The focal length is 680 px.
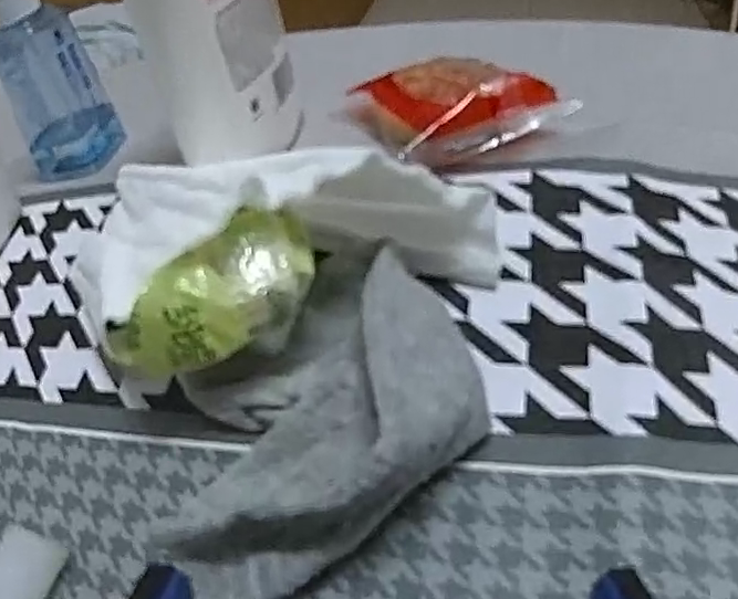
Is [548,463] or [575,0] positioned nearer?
[548,463]

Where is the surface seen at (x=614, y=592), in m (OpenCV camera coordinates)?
(0.041, 0.047, 0.099)

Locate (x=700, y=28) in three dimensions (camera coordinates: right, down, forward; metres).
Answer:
(1.136, -0.994, 2.044)

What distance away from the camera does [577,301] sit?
0.656 feet

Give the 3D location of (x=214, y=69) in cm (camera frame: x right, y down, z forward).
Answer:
(-5.7, -8.6, 23.6)

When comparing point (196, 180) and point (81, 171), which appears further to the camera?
point (81, 171)

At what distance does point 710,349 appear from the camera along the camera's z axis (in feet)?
0.58

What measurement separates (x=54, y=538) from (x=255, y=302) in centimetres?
9.0

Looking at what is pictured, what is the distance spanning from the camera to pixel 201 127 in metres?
0.25

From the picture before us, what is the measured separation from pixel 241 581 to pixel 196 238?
81mm

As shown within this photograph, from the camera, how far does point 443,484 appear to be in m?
0.16

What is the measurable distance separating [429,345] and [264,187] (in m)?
0.06

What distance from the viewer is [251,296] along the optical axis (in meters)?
0.16

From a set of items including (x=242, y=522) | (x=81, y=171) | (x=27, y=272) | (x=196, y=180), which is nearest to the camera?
(x=242, y=522)

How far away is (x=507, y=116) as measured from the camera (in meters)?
0.25

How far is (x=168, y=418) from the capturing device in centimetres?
19.4

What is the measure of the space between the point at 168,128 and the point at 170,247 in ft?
0.61

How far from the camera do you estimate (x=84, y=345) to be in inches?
8.84

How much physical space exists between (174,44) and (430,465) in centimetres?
17.4

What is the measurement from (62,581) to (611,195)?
0.714 feet

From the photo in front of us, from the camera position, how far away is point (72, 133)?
305mm

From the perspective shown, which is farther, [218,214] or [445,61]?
[445,61]

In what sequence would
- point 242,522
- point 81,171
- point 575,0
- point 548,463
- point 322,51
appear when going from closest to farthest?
1. point 242,522
2. point 548,463
3. point 81,171
4. point 322,51
5. point 575,0
